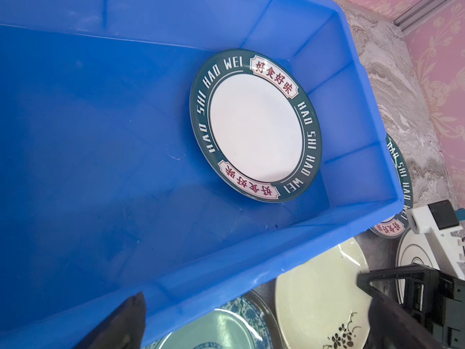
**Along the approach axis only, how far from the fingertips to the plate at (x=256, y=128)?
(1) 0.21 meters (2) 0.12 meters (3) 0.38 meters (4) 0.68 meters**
1

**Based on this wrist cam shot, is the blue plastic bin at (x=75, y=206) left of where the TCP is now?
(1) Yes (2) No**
1

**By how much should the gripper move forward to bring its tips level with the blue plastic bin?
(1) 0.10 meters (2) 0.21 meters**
1

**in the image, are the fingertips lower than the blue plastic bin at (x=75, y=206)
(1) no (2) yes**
2

